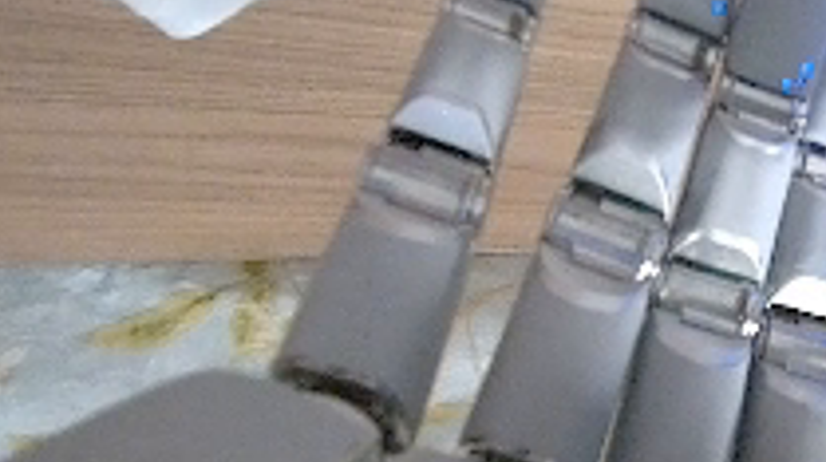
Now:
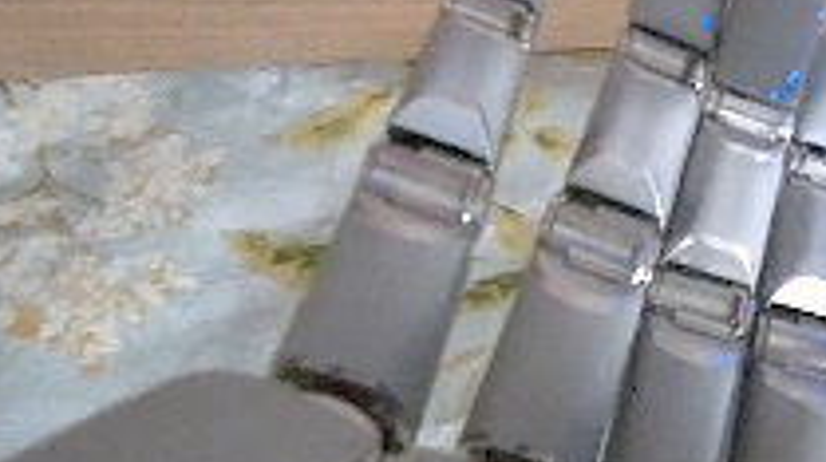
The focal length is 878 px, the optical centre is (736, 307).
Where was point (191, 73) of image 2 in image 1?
[8, 268]
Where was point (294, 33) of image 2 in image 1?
[119, 237]
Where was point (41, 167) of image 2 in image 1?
out of view
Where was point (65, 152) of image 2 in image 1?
out of view
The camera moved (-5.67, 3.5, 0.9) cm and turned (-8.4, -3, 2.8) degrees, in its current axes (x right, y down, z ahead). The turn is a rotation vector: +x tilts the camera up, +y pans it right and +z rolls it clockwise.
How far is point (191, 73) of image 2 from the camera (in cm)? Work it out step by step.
Match in image 1: (8, 268)
Lens distortion: small, but non-square pixels can throw off triangulation
Depth by eye ≈ 35.8 cm
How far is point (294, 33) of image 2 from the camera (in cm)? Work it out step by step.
Match in image 1: (119, 237)
Lens distortion: small, but non-square pixels can throw off triangulation
Depth by eye ≈ 35.7 cm
